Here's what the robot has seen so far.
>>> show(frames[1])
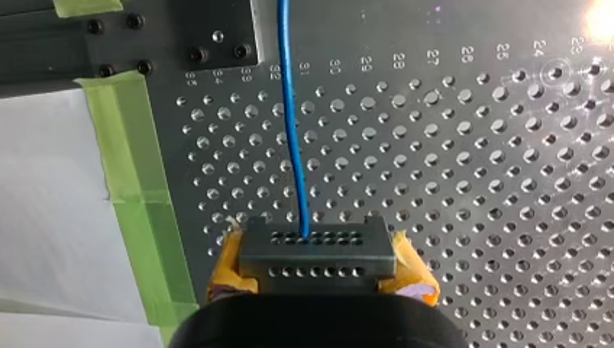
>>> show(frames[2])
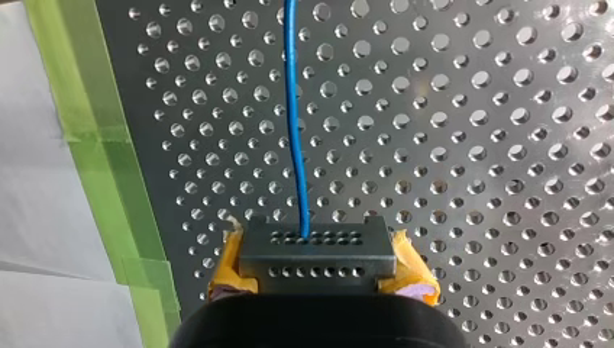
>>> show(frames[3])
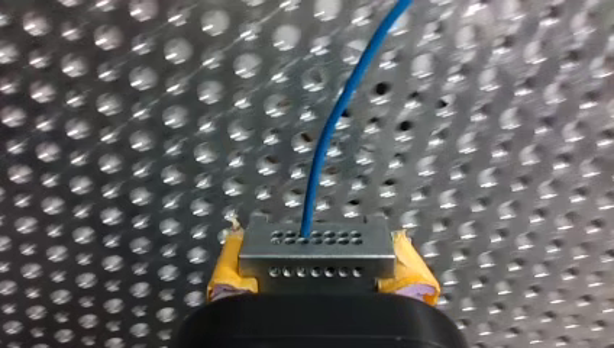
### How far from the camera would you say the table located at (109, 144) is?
19.8 cm

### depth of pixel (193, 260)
22.3 cm

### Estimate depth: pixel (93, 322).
24.2 cm

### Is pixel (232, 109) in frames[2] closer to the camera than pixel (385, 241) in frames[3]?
No

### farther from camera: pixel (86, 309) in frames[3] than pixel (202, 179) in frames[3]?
Yes

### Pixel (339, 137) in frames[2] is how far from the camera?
25.5 cm

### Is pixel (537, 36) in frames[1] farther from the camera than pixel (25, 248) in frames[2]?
No

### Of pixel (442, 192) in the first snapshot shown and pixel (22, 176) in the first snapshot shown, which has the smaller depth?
Pixel (442, 192) in the first snapshot shown

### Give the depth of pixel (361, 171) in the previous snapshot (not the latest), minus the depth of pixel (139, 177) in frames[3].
5.7 cm

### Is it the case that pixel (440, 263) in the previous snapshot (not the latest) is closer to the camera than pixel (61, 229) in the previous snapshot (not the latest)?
Yes

